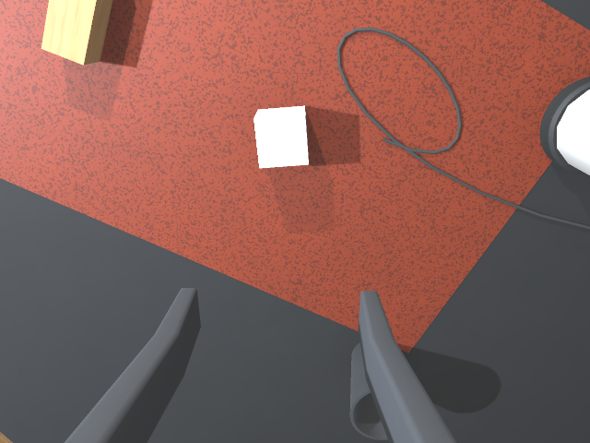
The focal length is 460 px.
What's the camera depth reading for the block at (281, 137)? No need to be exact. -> 41 cm.
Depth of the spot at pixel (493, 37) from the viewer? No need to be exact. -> 42 cm.
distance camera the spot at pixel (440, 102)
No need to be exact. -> 44 cm.
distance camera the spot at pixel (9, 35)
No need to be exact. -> 42 cm.
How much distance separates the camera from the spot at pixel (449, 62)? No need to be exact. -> 42 cm.
